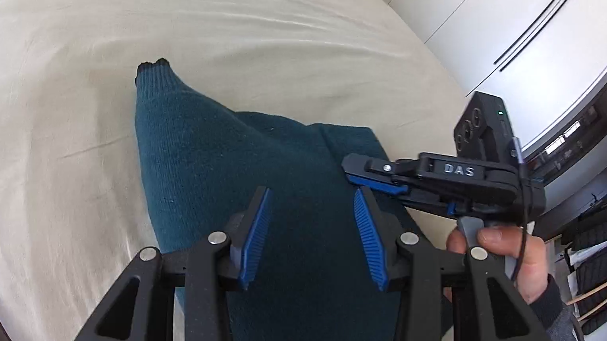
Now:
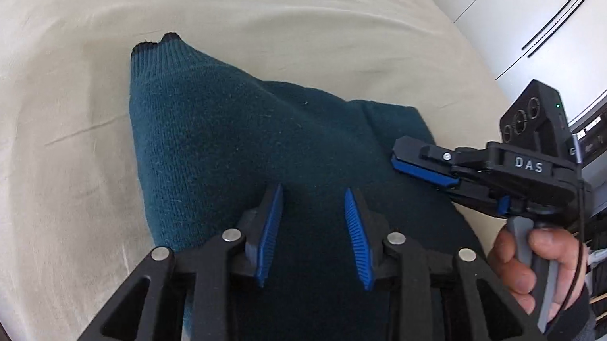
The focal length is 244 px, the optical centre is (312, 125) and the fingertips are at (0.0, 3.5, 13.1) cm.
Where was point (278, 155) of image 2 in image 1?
[252, 171]
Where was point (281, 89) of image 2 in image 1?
[250, 118]
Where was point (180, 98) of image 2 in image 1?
[173, 115]
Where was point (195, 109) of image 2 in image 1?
[186, 124]
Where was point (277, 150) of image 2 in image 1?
[251, 167]
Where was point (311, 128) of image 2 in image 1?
[277, 147]
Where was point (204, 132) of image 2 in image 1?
[193, 144]
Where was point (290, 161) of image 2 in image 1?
[262, 176]
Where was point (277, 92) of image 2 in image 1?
[247, 120]
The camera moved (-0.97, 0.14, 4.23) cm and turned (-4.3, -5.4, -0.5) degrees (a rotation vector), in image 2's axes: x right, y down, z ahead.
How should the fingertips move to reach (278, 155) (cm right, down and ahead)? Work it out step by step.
Same point in image 1: (252, 171)
Lens distortion: small
Without the rotation = (252, 171) rotated by (4.3, 5.4, 0.5) degrees = (276, 151)
Shift in y = 151 - 155 = -4 px, too small to triangulate
Depth ≈ 12.9 cm
Right of the camera = (x - centre x) * depth / focal length = (278 - 312) * 12.9 / 244 = -1.8 cm
Down from the camera = (y - centre y) * depth / focal length = (155 - 125) * 12.9 / 244 = 1.6 cm
Offset = (right, down, depth) - fingertips = (-1.8, 1.6, 12.9) - (0.0, 3.5, 13.1) = (-1.8, -1.9, -0.2) cm
Would closing now pinch that exact spot? no
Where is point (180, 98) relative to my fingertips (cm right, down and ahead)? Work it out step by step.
Same point in image 1: (173, 115)
Lens distortion: too large to triangulate
Depth ≈ 11.6 cm
Right of the camera ≈ -7.1 cm
Down from the camera ≈ -1.5 cm
Offset = (right, down, depth) - fingertips = (-7.1, -1.5, 11.6) - (0.0, 3.5, 13.1) = (-7.1, -5.0, -1.5) cm
Would closing now pinch that exact spot? no
